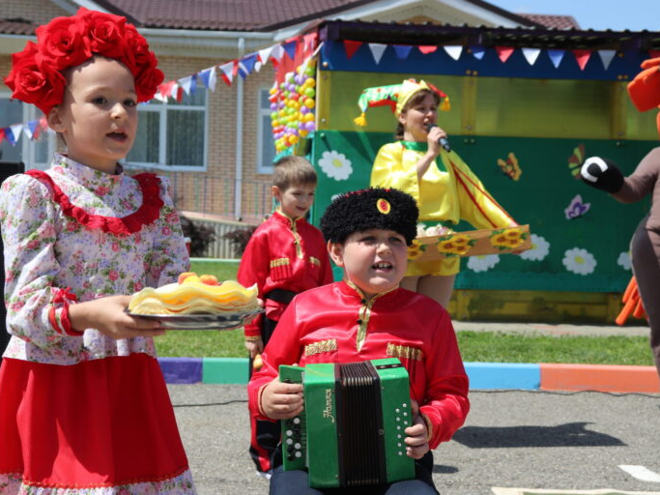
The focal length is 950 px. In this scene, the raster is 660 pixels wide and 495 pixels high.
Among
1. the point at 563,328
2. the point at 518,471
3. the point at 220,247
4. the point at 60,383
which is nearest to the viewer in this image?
the point at 60,383

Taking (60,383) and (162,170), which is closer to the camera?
(60,383)

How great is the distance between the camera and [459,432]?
18.4ft

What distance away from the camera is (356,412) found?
107 inches

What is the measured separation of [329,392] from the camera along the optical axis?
2.72 m

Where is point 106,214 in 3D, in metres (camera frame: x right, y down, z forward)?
(-0.67, -0.10, 2.82)

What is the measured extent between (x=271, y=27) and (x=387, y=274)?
16673 millimetres

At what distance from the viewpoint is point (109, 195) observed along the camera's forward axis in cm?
287

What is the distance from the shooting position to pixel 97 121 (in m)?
2.81

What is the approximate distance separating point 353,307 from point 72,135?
3.39 ft

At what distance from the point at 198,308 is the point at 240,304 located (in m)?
0.12

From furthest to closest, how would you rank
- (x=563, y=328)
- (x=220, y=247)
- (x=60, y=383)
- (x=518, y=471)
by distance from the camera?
(x=220, y=247)
(x=563, y=328)
(x=518, y=471)
(x=60, y=383)

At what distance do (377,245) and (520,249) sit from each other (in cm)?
222

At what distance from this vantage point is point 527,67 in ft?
32.7

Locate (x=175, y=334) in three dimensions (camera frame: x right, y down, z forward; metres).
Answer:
(-1.45, 0.81, 8.89)

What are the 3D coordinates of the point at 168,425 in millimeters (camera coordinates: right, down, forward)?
(-489, 540, 2866)

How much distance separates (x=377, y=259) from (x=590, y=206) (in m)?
7.62

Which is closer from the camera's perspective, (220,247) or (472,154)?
(472,154)

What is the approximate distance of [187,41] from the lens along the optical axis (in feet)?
61.0

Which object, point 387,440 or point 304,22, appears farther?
point 304,22

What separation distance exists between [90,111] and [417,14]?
18209 millimetres

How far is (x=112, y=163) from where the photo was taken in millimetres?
2949

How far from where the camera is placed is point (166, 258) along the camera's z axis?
2.98m
